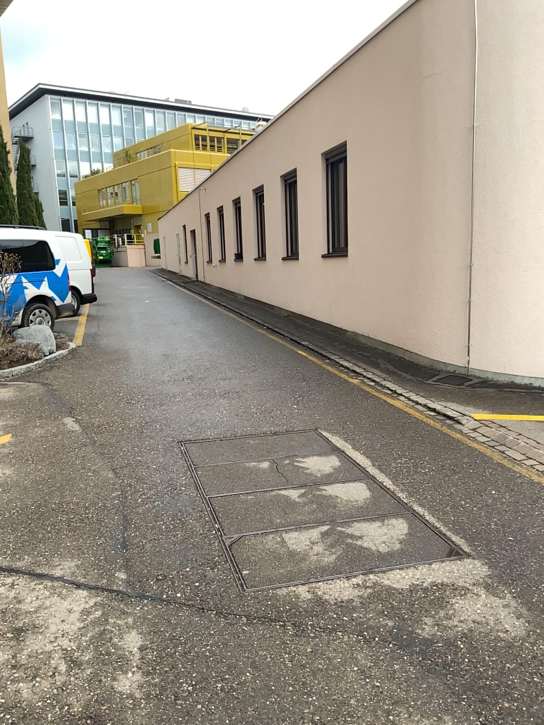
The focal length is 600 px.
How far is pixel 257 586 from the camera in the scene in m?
2.79

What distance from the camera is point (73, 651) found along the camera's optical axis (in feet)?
7.67

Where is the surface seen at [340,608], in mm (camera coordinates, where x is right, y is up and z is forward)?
(300, -1102, 2613)

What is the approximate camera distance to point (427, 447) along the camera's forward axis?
4.71m

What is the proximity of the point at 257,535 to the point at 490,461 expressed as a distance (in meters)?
2.07

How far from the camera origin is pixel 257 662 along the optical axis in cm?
227

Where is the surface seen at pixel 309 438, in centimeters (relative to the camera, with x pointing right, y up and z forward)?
(31, -69, 489)

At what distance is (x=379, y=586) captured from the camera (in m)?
2.79

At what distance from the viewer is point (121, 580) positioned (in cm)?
283

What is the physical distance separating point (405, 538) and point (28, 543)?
200 cm

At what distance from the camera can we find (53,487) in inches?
154

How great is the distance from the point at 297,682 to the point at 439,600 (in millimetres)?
824

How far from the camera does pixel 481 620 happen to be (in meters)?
2.54

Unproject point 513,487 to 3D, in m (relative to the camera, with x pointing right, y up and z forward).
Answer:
(1.60, -0.88, 4.00)

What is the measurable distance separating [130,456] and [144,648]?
227 centimetres

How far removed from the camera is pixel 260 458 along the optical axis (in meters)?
4.46

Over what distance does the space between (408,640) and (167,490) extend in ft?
6.46
